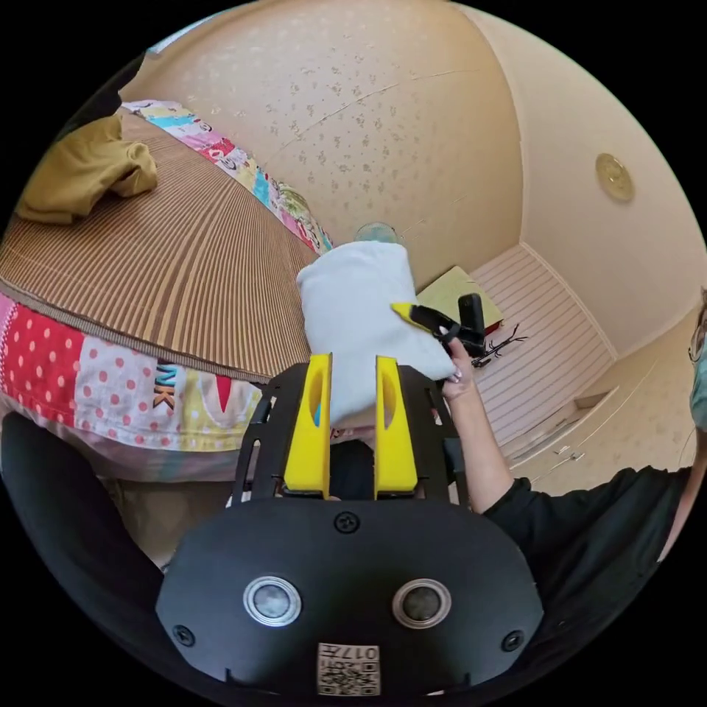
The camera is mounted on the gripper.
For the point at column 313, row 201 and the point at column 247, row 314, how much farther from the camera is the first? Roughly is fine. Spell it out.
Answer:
one hundred thirty centimetres
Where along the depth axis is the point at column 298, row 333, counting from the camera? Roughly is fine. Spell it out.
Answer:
fifty-seven centimetres
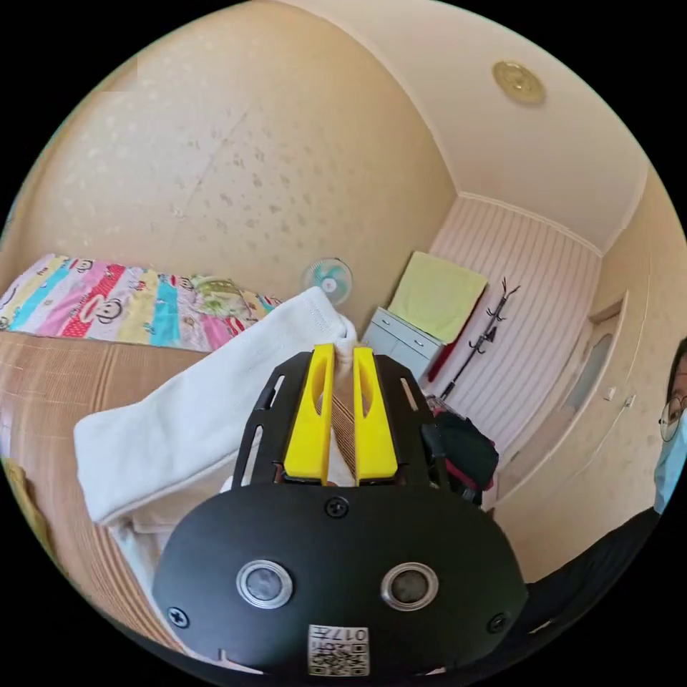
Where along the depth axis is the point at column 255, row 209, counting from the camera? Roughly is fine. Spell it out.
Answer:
one hundred thirty-two centimetres
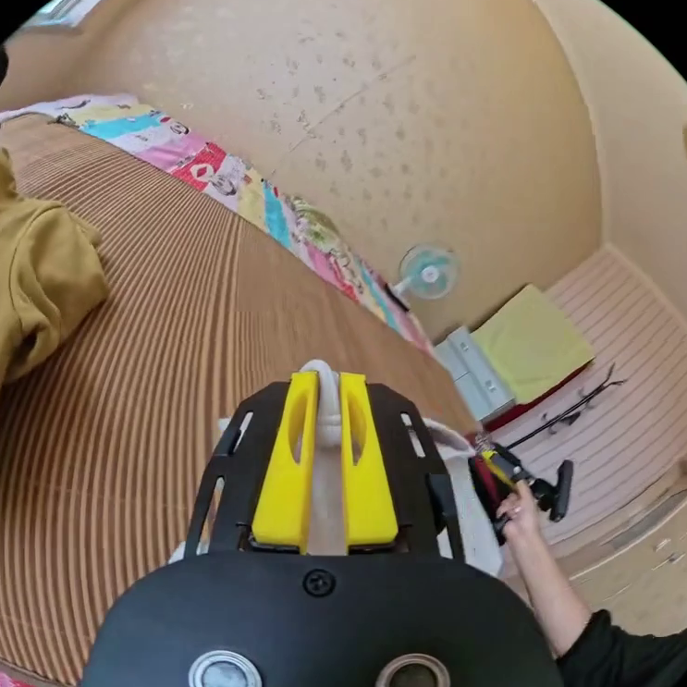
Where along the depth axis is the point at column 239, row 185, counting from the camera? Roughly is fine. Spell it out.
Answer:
one hundred thirteen centimetres
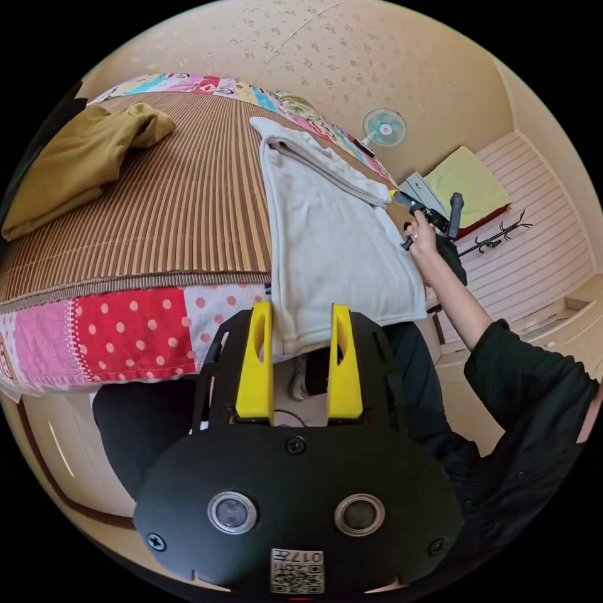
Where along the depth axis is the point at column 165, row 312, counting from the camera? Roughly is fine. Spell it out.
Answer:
seventeen centimetres
